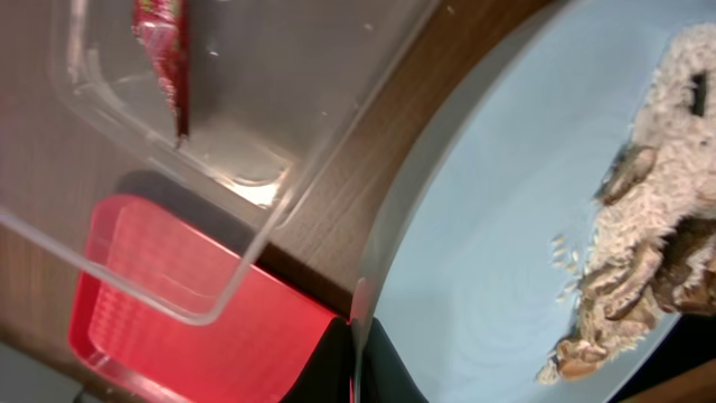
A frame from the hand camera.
front-most of the surface at x=276, y=138, the surface at x=189, y=385 = The surface at x=276, y=138
the surface at x=188, y=128 distance from lens = 24 cm
3D dist the surface at x=189, y=385 to the surface at x=55, y=331 = 18 cm
